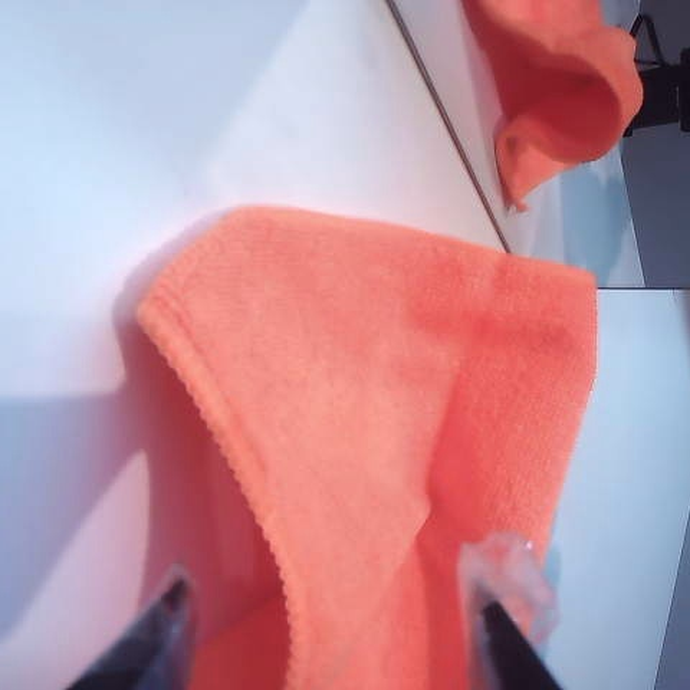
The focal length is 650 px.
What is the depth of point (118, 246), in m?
0.144
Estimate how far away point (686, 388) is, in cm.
87.7
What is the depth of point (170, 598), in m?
0.090
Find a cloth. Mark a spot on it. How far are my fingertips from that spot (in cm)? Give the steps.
Where the fingertips would meet: at (327, 608), depth: about 9.5 cm
Cloth: at (562, 65), depth: about 29.2 cm
Forward = object depth - fingertip depth = 29.2 - 9.5 = 19.7 cm
Right of the fingertips: about 8.5 cm
Down from the fingertips: about -16.3 cm
Distance = sqrt(forward^2 + right^2 + down^2) = sqrt(19.7^2 + 8.5^2 + (-16.3)^2) = 26.9 cm
